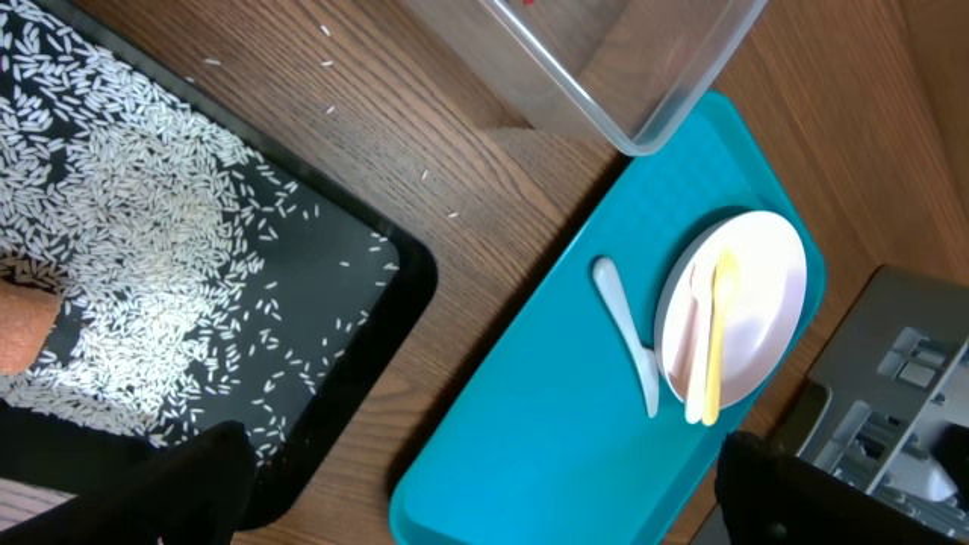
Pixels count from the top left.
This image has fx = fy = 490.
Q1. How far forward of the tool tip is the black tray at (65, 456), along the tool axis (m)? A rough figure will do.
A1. 0.10 m

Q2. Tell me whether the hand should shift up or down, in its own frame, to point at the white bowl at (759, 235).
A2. down

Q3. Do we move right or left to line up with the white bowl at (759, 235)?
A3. right

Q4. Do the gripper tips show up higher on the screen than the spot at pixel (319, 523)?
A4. yep

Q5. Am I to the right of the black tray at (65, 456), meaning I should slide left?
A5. yep

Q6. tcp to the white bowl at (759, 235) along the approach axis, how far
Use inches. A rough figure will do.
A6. 13 in

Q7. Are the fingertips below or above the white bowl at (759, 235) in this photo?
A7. below

